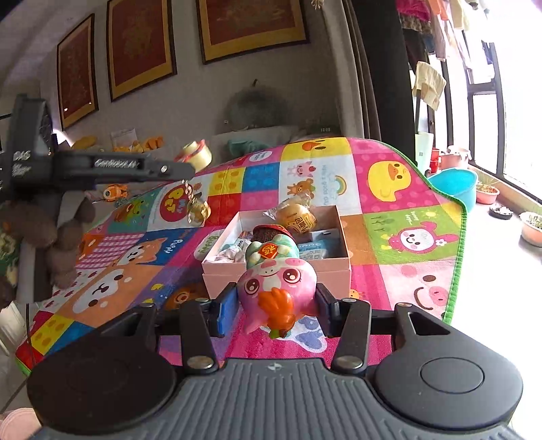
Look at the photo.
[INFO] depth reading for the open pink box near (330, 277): 31.2 cm
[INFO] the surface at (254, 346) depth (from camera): 27.5 cm
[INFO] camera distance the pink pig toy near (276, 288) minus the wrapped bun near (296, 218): -31.8 cm
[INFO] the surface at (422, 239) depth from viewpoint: 42.4 cm
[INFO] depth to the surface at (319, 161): 65.7 cm
